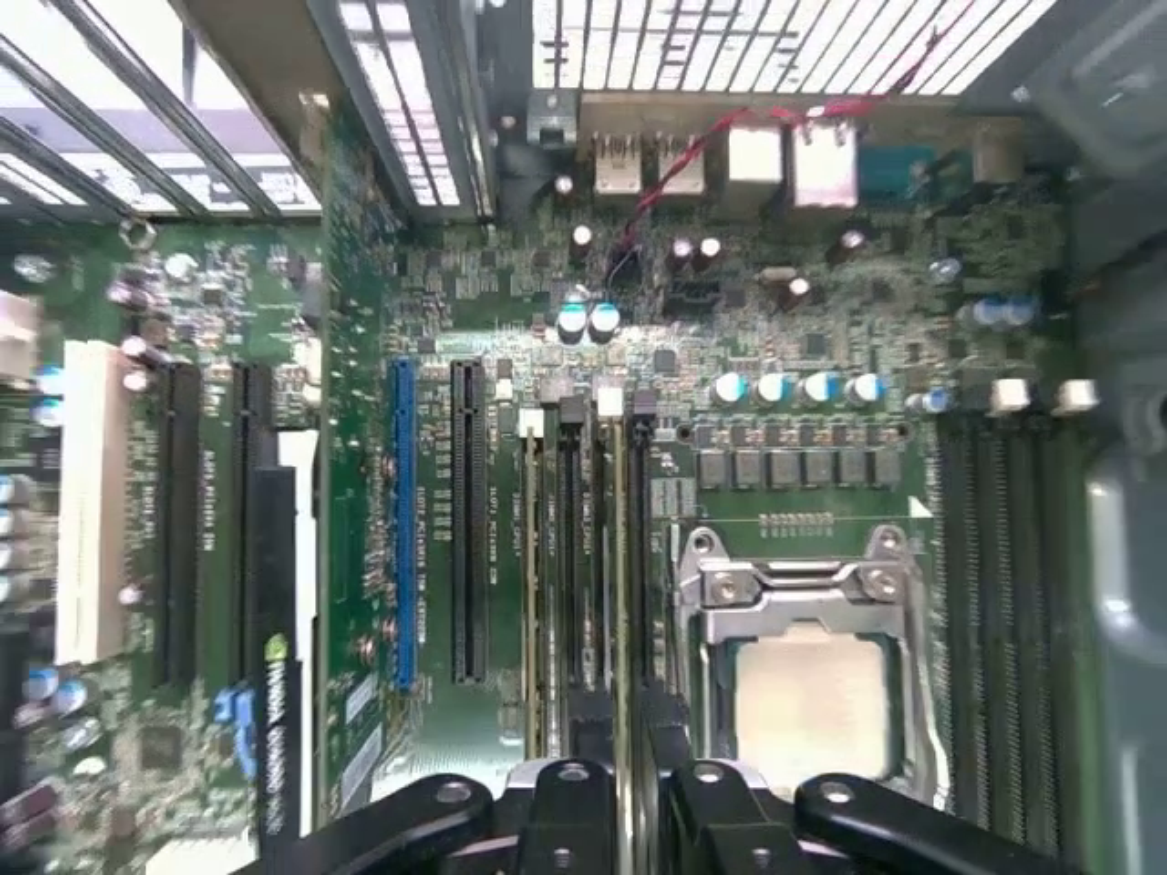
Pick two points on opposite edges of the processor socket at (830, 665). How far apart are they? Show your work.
Physical span ~ 7.2 cm
Endpoints: (679, 667), (925, 665)
Apparent span = sqrt((925 - 679)**2 + (667 - 665)**2) = 246 px
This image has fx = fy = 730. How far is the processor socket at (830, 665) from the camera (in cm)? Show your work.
Distance = focal length * physical span / apparent span = 730 * 7.2 / 246 = 21.4 cm
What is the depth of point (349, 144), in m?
0.15
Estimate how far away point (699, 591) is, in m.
0.21
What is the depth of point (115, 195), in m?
0.20
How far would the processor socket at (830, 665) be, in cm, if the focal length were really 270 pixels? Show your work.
Distance = focal length * physical span / apparent span = 270 * 7.2 / 246 = 7.9 cm
